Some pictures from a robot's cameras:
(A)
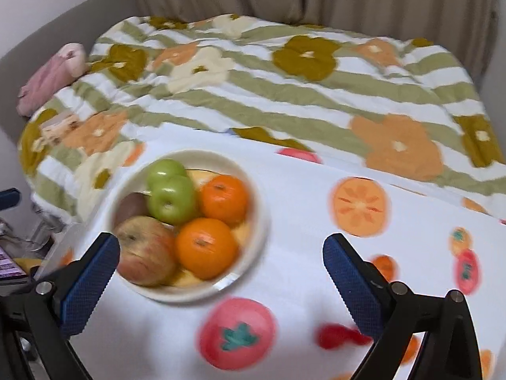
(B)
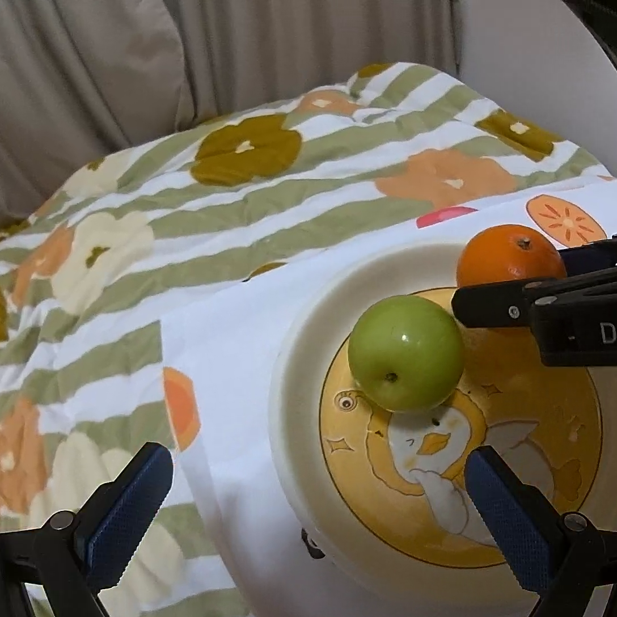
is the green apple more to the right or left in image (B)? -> right
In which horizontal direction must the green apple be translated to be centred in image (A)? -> right
